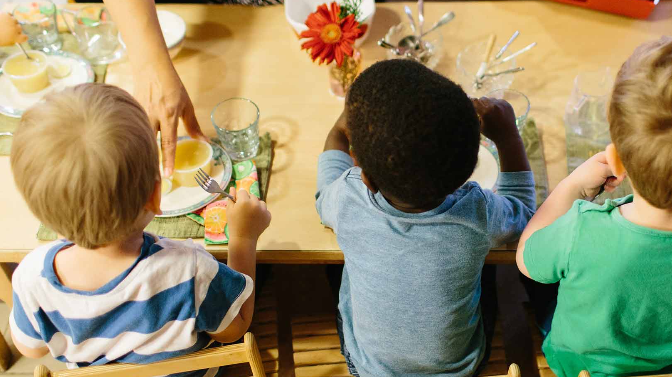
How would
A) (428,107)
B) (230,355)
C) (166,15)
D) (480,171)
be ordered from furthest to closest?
(166,15), (480,171), (230,355), (428,107)

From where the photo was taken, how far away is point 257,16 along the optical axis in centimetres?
174

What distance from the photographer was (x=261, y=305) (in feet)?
5.11

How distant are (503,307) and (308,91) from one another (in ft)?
2.72

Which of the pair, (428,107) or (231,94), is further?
(231,94)

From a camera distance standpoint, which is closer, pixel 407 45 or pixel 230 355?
pixel 230 355

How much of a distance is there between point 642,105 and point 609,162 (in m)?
0.20

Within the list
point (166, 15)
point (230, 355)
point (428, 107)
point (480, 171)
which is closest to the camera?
point (428, 107)

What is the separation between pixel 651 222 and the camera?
42.7 inches

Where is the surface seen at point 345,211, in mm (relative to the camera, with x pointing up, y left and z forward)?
(-37, -17, 1187)

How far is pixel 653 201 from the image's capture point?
3.39 feet

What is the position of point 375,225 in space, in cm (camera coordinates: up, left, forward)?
(-6, -6, 114)

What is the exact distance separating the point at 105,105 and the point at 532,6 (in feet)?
3.51

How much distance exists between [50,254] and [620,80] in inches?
35.6

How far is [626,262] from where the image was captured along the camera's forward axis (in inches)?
42.3

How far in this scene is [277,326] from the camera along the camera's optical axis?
1.67m

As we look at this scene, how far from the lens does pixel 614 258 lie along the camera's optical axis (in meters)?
1.08

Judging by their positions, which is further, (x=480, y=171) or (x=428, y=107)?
(x=480, y=171)

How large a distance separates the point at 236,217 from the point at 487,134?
48cm

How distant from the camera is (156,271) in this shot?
115 cm

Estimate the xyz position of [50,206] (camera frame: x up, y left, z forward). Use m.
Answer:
(-0.02, 0.39, 1.05)

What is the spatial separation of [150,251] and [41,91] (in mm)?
609

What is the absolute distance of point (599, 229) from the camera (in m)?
1.10
